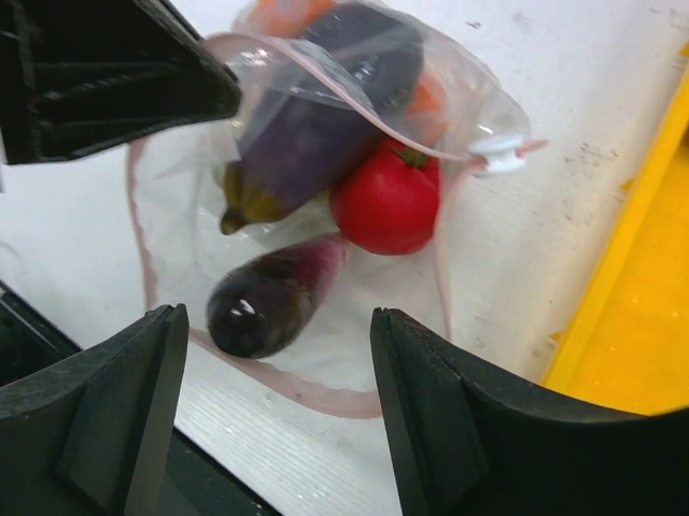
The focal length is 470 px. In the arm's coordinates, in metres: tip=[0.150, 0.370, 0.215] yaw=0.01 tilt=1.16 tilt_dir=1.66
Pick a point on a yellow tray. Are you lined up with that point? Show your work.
Yellow tray: pixel (650, 357)
Where the gripper would land if lowered straight down: (333, 357)
Offset right in the picture ≈ 0.215 m
Offset up in the picture ≈ -0.003 m
Picture right, in the arm's axes = (cos(yaw), sin(yaw)) = (cos(0.01), sin(0.01)) = (1.000, 0.010)
Picture up, in the arm's axes = (-sin(yaw), cos(yaw)) = (-0.010, 1.000)
Move = offset right · picture right + offset up · picture up = 0.215 · (1.000, 0.010) + (-0.003) · (-0.010, 1.000) = (0.215, -0.001) m
Target = tip + move = (0.150, 0.370) + (0.215, -0.001) = (0.365, 0.369) m
Length of the move = √(0.215² + (-0.001)²) = 0.215 m
Lined up (within 0.02 m)? 0.215 ≥ 0.02, so no
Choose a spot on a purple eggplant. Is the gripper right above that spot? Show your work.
Purple eggplant: pixel (308, 139)
Where the gripper would land if lowered straight down: (333, 357)
Offset right in the picture ≈ 0.002 m
Offset up in the picture ≈ 0.103 m
Picture right, in the arm's axes = (cos(yaw), sin(yaw)) = (cos(0.01), sin(0.01)) = (1.000, 0.010)
Picture up, in the arm's axes = (-sin(yaw), cos(yaw)) = (-0.010, 1.000)
Move = offset right · picture right + offset up · picture up = 0.002 · (1.000, 0.010) + 0.103 · (-0.010, 1.000) = (0.001, 0.103) m
Target = tip + move = (0.150, 0.370) + (0.001, 0.103) = (0.151, 0.473) m
Length of the move = √(0.001² + 0.103²) = 0.103 m
Lined up (within 0.02 m)? 0.103 ≥ 0.02, so no
